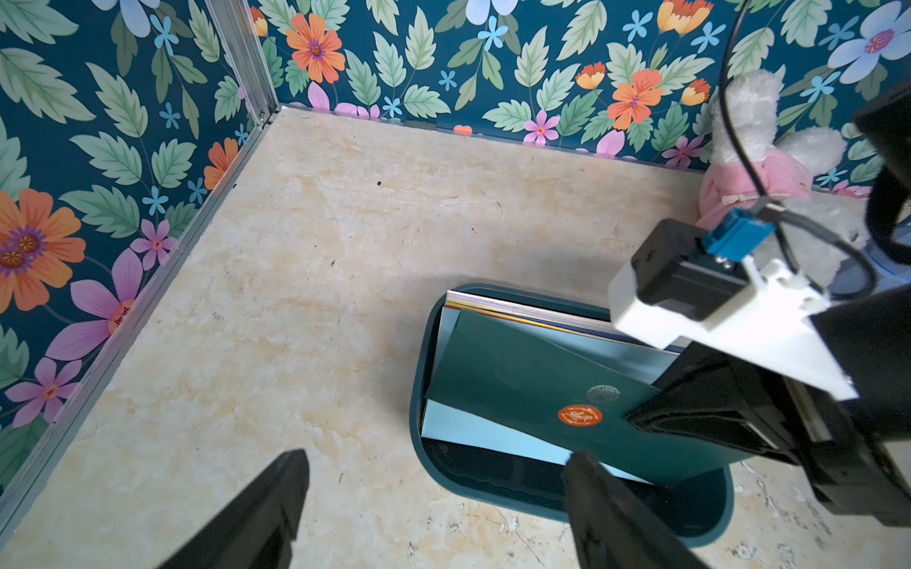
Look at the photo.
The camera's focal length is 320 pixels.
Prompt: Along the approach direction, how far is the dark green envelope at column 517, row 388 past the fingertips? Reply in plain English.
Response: Projected onto the approach axis, the distance from the fingertips to the dark green envelope at column 517, row 388 comes to 10.0 centimetres.

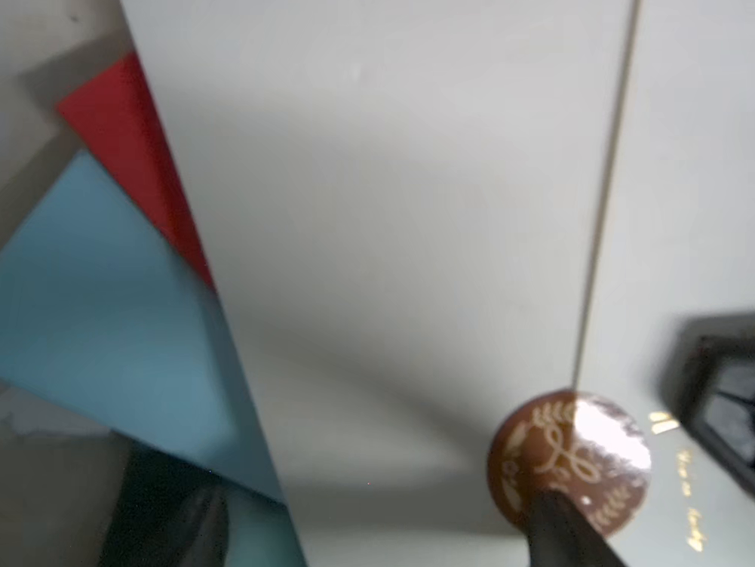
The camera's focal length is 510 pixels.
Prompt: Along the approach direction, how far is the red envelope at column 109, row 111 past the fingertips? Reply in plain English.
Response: Projected onto the approach axis, the distance from the fingertips to the red envelope at column 109, row 111 comes to 2.2 centimetres.

